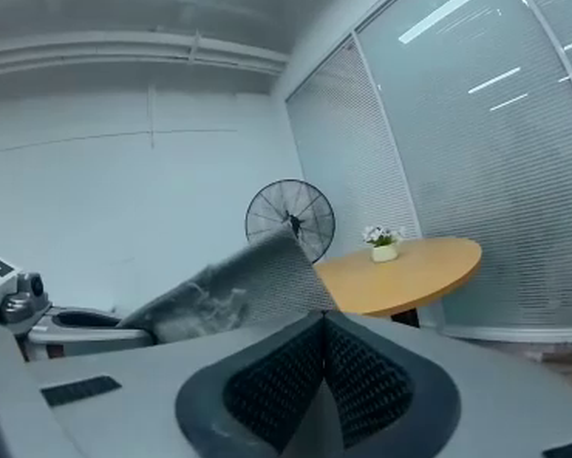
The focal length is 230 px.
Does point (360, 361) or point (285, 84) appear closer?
point (360, 361)

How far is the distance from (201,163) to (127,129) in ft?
2.523

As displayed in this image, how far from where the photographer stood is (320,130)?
6.479 feet

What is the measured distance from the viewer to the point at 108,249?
174.5cm

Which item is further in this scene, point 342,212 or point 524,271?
point 342,212

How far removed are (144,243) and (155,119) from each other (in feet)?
3.729

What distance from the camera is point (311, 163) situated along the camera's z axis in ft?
7.172

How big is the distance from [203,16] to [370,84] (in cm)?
212.7

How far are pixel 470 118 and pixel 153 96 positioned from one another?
2637 millimetres

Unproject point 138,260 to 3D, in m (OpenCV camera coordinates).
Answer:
(-1.222, 0.282, 1.830)

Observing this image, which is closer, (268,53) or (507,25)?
(507,25)

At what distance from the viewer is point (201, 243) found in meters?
2.052

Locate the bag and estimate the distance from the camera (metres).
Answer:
(235, 288), 0.189 metres

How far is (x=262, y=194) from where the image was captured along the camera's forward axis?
2.010 m

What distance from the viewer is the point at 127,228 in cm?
181.9

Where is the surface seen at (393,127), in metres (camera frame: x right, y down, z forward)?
(0.710, -0.673, 1.350)

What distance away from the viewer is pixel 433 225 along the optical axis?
1285 millimetres

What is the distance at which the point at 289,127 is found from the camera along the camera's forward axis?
2361 mm
